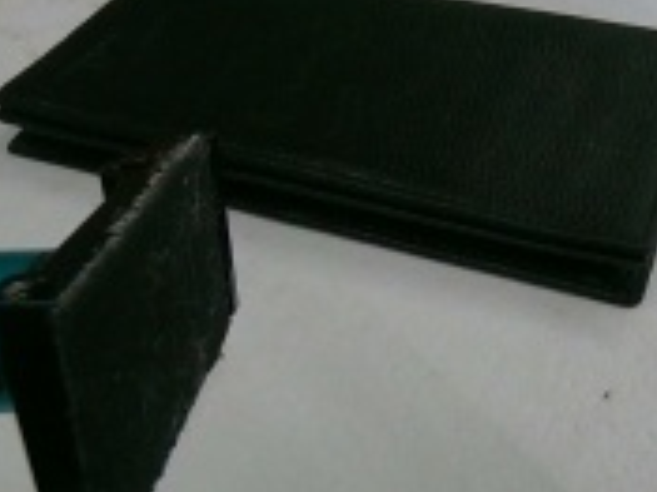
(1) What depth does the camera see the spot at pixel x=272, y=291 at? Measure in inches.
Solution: About 7.8 inches.
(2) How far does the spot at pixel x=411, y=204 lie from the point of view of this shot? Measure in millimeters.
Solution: The depth is 191 millimeters.
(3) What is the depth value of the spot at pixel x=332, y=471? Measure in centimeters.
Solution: It's roughly 16.3 centimeters from the lens.
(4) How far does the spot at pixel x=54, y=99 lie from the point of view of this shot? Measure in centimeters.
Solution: The camera is 23.6 centimeters from the spot at pixel x=54, y=99.
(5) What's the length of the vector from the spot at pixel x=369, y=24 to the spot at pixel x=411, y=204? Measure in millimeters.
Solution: Roughly 75 millimeters.
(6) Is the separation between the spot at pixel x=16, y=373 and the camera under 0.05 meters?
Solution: No
